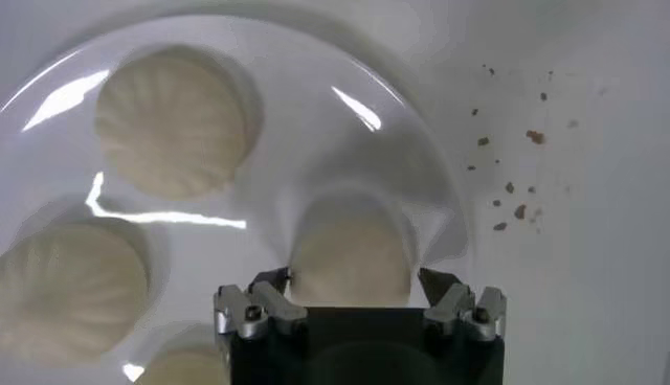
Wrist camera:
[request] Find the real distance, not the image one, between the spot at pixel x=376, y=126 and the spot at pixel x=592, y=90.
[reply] 0.161 m.
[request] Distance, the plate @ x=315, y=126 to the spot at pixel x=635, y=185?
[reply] 0.243 m.
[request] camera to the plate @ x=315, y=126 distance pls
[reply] 0.222 m.
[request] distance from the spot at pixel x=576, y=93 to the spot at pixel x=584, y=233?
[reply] 0.103 m.
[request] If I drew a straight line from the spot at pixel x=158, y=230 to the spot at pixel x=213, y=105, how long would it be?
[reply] 0.089 m.
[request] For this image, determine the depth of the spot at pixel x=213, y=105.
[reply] 0.210 m.
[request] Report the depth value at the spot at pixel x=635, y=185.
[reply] 0.254 m.
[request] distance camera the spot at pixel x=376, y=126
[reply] 0.223 m.
